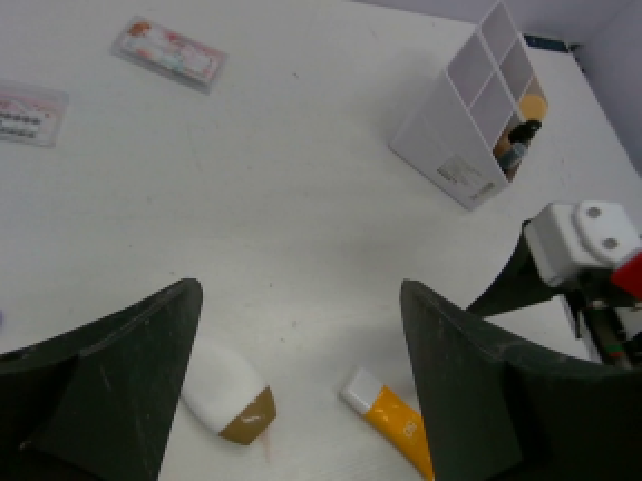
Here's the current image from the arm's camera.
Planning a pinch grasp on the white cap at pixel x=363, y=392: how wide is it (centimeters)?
Around 2.8 cm
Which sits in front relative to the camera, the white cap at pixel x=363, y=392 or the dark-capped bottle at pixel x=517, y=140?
The white cap
